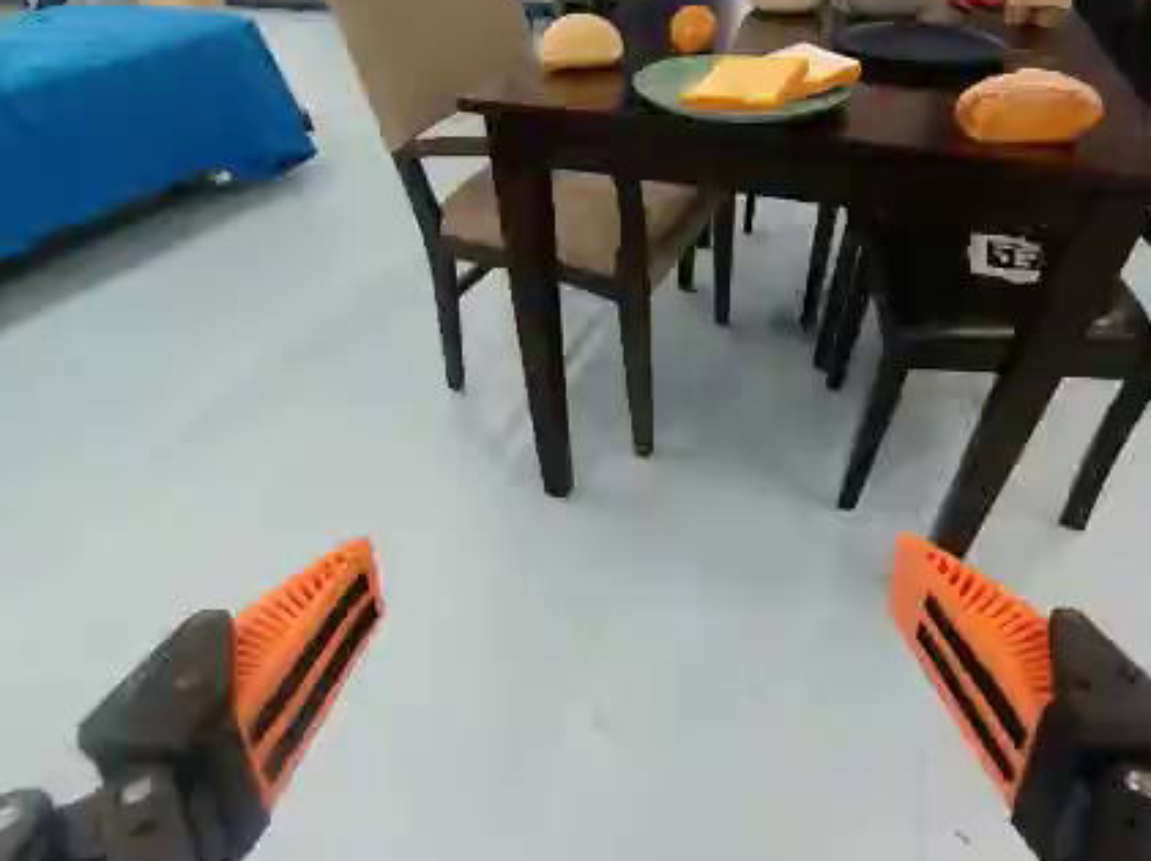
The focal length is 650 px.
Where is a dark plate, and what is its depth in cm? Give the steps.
Pixel: (919, 50)
Endpoints: (834, 48), (1003, 59)
Size in the image = sqrt((1003 - 834)^2 + (59 - 48)^2) = 169 px
Real size: about 22.1 cm
Distance from the camera = focal length * real size / size in the image = 650 * 22.1 / 169 = 85.0 cm
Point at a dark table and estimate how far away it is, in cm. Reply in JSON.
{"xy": [829, 154], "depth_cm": 66.6}
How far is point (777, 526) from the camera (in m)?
1.156
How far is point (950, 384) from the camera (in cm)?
143.1
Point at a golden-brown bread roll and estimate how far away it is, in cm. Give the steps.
Pixel: (1029, 107)
Endpoints: (955, 107), (1103, 107)
Size in the image = 1103 - 955 = 148 px
Real size: about 13.5 cm
Distance from the camera = focal length * real size / size in the image = 650 * 13.5 / 148 = 59.3 cm
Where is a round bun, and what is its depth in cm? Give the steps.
Pixel: (580, 42)
Endpoints: (537, 43), (621, 43)
Size in the image = 621 - 537 = 84 px
Real size: about 10.6 cm
Distance from the camera = focal length * real size / size in the image = 650 * 10.6 / 84 = 82.0 cm
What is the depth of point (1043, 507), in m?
1.162
